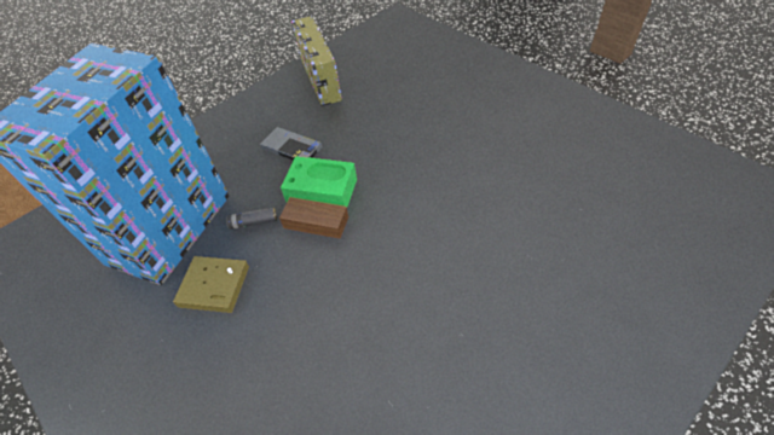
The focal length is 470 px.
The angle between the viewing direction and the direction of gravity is 38 deg.
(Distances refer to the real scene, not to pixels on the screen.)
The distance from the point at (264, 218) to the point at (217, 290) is 13 cm.
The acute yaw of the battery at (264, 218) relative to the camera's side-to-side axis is 10 deg.
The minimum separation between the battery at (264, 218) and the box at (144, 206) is 3 cm.
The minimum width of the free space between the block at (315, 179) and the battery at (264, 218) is 2 cm.
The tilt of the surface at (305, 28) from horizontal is 0 deg.
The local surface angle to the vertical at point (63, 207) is 0 deg.
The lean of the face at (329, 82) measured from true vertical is 0 deg.
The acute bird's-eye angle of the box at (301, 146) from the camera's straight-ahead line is 56 deg.
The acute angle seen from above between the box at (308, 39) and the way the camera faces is 15 deg.
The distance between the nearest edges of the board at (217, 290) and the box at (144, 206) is 3 cm.
